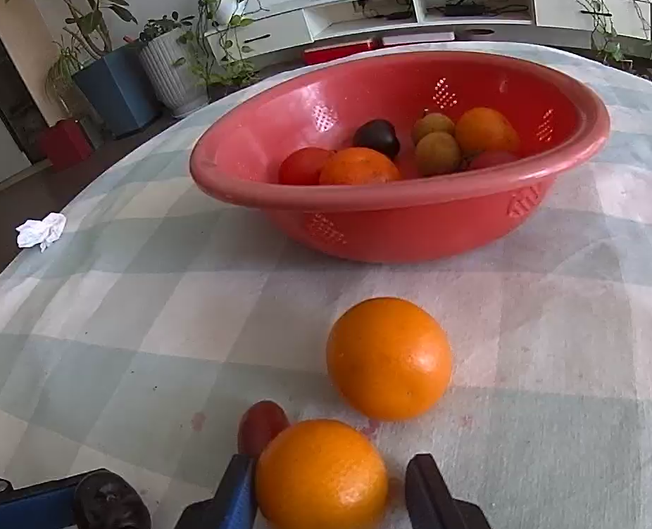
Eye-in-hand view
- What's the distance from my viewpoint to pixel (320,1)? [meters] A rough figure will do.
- approx. 1.74 m
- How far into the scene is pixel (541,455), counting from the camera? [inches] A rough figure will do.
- approx. 4 in
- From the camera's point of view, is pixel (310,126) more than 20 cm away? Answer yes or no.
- yes
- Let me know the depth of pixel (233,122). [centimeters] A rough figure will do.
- approx. 23 cm
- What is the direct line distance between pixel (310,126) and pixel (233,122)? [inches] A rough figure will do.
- approx. 2 in
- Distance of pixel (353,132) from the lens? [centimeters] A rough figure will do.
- approx. 28 cm
